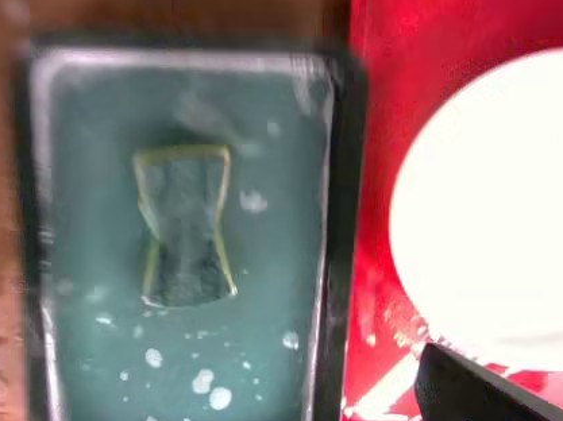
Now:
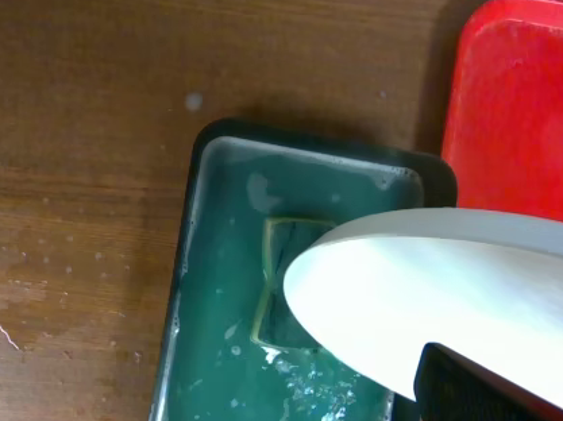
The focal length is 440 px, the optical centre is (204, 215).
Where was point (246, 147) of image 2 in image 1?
[95, 62]
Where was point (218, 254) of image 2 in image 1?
[86, 206]
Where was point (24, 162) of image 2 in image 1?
out of view
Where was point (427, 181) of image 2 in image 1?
[336, 72]
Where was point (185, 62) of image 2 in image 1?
out of view
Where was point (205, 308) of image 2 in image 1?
[85, 273]
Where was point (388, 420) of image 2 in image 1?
[316, 358]
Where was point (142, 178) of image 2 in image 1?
out of view
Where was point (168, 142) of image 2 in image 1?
out of view
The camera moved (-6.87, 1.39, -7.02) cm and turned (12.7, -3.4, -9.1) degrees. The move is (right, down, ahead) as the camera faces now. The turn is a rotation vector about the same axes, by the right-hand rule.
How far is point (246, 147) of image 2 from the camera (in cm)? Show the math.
Match in image 1: (95, 62)
Lens distortion: small
Corrected for the turn = (95, 62) rotated by (-12.7, 3.4, 9.1) degrees = (144, 154)
Parallax in x = 144 − 246 = -102 px
Pixels from centre = 144 − 204 = -60 px
Depth = (focal length × move right − pixels from centre × move ahead) ÷ parallax = (440 × (-6.87) − (-60) × (-7.02)) ÷ (-102) = (-3022.8 − 421.2) ÷ (-102) = -3444 ÷ (-102) = 33.8 cm
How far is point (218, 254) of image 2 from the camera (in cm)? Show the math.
Match in image 1: (86, 206)
Lens distortion: small
Corrected for the turn = (86, 206) rotated by (-12.7, 3.4, 9.1) degrees = (107, 287)
Parallax in x = 107 − 218 = -111 px
Pixels from centre = 107 − 204 = -97 px
Depth = (focal length × move right − pixels from centre × move ahead) ÷ parallax = (440 × (-6.87) − (-97) × (-7.02)) ÷ (-111) = (-3022.8 − 680.94) ÷ (-111) = -3703.74 ÷ (-111) = 33.4 cm
